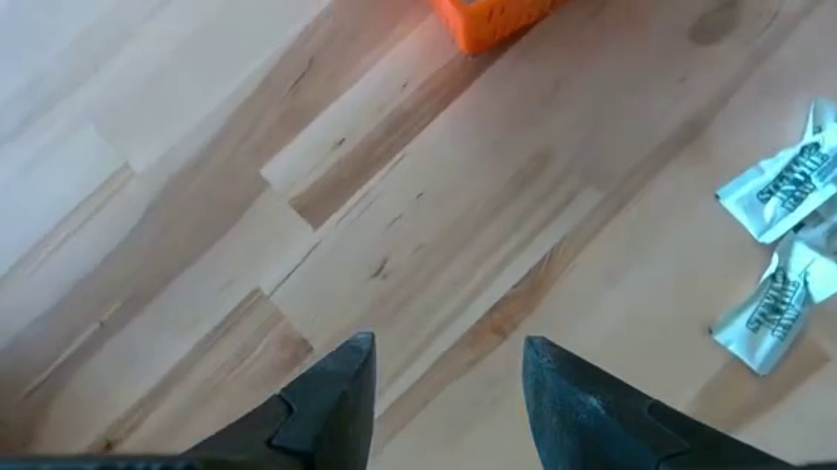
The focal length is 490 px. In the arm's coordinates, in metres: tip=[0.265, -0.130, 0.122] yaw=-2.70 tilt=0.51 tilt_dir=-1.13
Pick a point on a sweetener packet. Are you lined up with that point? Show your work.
Sweetener packet: pixel (778, 191)
Spot straight below the gripper: (435, 360)
Offset right in the picture ≈ 0.161 m
Offset up in the picture ≈ 0.076 m
Picture right, in the arm's axes = (cos(yaw), sin(yaw)) = (cos(-2.70), sin(-2.70)) = (-0.904, -0.427)
Picture up, in the arm's axes = (-sin(yaw), cos(yaw)) = (0.427, -0.904)
Move = offset right × picture right + offset up × picture up = 0.161 × (-0.904, -0.427) + 0.076 × (0.427, -0.904) = (-0.113, -0.137) m
New position = tip + move = (0.265, -0.130) + (-0.113, -0.137) = (0.152, -0.267) m
Length of the move = √((-0.113)² + (-0.137)²) = 0.178 m
Lined up (within 0.02 m)? 0.178 ≥ 0.02, so no
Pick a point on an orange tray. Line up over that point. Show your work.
Orange tray: pixel (473, 27)
Spot straight below the gripper: (435, 360)
Offset right in the picture ≈ 0.017 m
Offset up in the picture ≈ 0.146 m
Picture right, in the arm's axes = (cos(yaw), sin(yaw)) = (cos(-2.70), sin(-2.70)) = (-0.904, -0.427)
Picture up, in the arm's axes = (-sin(yaw), cos(yaw)) = (0.427, -0.904)
Move = offset right × picture right + offset up × picture up = 0.017 × (-0.904, -0.427) + 0.146 × (0.427, -0.904) = (0.047, -0.139) m
New position = tip + move = (0.265, -0.130) + (0.047, -0.139) = (0.312, -0.269) m
Length of the move = √(0.047² + (-0.139)²) = 0.147 m
Lined up to begin with (within 0.02 m)? 0.147 ≥ 0.02, so no
